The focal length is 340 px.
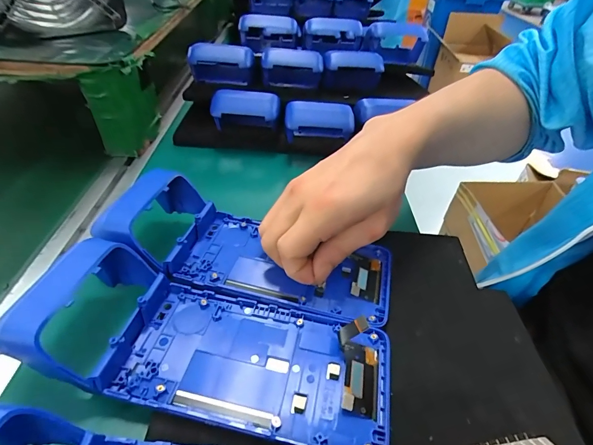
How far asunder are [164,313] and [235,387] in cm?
7.5

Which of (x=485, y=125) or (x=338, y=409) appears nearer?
(x=338, y=409)

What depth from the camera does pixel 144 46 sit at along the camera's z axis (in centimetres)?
40.2

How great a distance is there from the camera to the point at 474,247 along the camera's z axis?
1.079 m

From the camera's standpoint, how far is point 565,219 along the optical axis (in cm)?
27.8

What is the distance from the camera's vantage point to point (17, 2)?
1.179 ft

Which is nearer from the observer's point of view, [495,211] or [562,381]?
[562,381]

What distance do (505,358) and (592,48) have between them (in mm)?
236

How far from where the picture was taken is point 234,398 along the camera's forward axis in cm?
20.3

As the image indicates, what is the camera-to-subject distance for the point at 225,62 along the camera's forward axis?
0.423 m

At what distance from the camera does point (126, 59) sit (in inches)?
13.84

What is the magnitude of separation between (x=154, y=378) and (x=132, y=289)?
0.086 m

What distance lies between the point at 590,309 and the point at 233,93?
1.286 feet

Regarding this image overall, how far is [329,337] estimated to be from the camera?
23.0cm

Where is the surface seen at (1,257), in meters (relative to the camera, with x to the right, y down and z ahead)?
(-0.369, 0.044, 0.431)

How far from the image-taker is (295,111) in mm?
398

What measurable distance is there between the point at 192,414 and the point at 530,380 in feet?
0.706

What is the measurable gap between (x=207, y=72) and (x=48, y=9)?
0.178m

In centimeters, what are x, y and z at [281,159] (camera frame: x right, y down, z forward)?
(-1.9, -7.9, 43.4)

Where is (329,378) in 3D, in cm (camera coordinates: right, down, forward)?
(2.0, 9.6, 21.2)

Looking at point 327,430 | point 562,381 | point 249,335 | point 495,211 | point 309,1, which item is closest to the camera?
point 327,430

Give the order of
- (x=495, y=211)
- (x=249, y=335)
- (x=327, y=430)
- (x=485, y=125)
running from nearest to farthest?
(x=327, y=430)
(x=249, y=335)
(x=485, y=125)
(x=495, y=211)

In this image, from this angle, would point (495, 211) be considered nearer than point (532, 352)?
No
